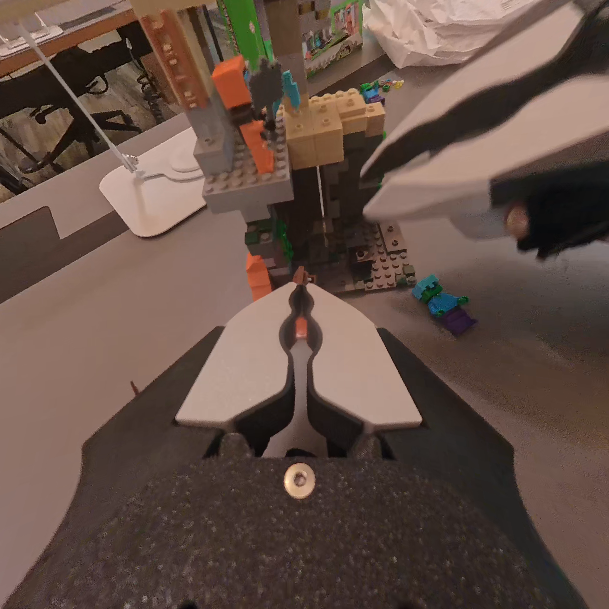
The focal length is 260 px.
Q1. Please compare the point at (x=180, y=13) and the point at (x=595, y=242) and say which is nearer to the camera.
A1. The point at (x=180, y=13).

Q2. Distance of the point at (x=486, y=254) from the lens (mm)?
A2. 204 mm.

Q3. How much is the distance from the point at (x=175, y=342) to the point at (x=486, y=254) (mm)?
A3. 259 mm.

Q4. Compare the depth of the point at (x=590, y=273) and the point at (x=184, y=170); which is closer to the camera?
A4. The point at (x=590, y=273).

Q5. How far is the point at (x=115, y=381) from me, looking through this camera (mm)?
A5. 197 mm.

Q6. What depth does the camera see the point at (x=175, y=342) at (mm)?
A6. 207 mm.

